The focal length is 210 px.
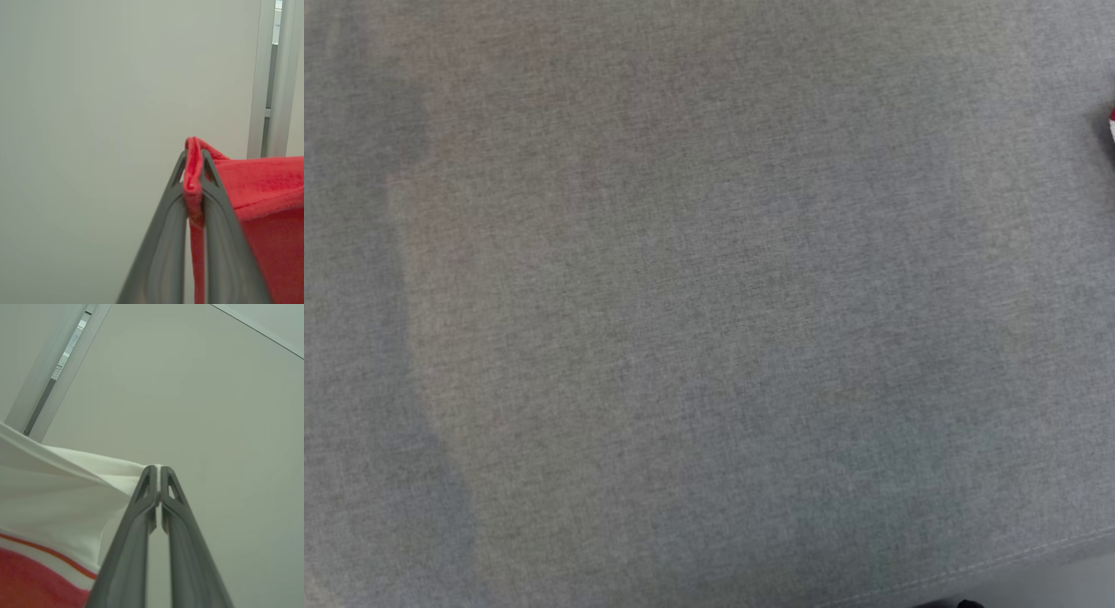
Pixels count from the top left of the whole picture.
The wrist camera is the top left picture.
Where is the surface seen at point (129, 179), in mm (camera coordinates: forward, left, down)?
(429, 42, 54)

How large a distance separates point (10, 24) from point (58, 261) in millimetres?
479

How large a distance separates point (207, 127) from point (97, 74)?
236 millimetres

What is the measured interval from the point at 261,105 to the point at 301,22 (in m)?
0.181

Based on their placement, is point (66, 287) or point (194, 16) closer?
point (194, 16)

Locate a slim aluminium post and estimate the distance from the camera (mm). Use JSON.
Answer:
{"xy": [285, 75], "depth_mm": 362}

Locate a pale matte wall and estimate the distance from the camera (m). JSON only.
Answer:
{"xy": [44, 127], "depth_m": 0.435}

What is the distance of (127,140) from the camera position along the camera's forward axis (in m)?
0.420

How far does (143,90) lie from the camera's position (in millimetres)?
401

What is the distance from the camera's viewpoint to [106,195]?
438mm

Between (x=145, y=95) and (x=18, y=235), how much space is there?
393 mm

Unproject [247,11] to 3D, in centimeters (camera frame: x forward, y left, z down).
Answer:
(34.9, -17.9, -26.8)

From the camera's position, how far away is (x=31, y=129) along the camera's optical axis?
1.439 ft

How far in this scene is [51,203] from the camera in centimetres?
45.3

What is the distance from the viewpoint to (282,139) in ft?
1.261

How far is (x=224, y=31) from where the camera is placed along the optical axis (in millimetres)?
361

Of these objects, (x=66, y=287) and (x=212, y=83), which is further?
(x=66, y=287)

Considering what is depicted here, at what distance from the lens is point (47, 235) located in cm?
46.7
